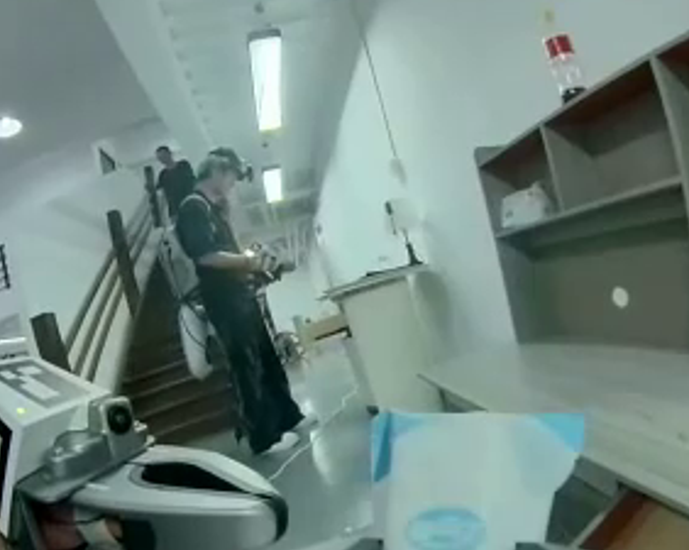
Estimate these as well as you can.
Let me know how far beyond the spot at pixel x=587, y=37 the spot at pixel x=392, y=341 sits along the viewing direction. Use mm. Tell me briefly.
789 millimetres.
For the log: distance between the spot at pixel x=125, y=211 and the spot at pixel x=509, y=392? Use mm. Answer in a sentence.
That's roughly 5499 millimetres.
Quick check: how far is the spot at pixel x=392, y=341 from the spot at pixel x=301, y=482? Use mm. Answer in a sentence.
It comes to 752 millimetres.
